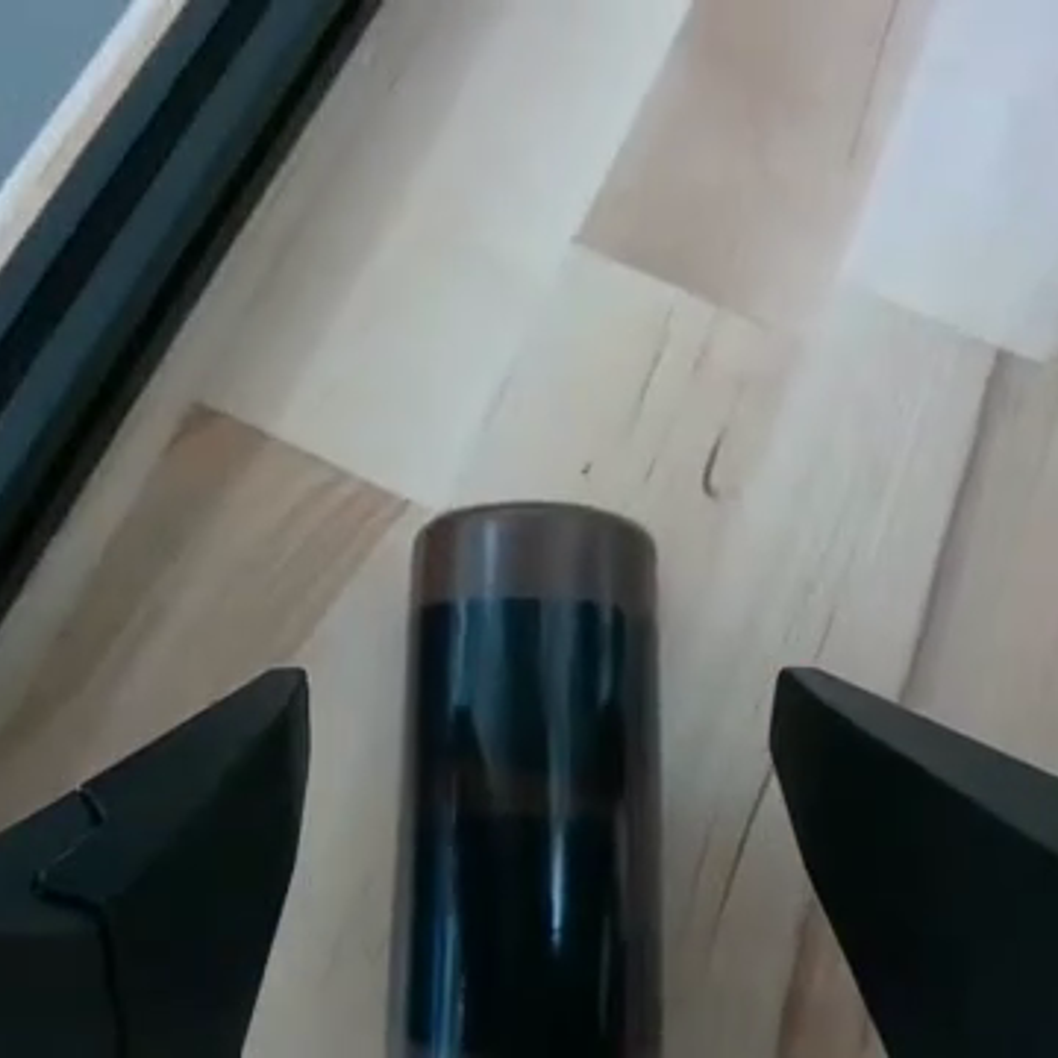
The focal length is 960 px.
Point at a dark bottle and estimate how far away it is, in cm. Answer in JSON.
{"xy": [527, 953], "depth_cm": 10.4}
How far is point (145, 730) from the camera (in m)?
0.140
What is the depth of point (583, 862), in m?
0.108
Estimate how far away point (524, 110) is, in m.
0.173
